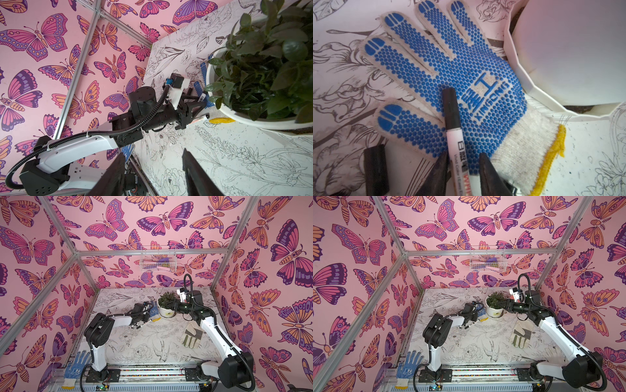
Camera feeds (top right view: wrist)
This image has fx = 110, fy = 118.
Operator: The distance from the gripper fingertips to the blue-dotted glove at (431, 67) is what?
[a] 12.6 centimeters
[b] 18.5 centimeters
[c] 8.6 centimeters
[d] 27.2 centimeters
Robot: [c] 8.6 centimeters
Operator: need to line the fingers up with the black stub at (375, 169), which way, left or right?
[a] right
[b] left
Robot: [b] left
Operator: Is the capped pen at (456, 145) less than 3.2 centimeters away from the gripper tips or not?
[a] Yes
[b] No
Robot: [a] Yes
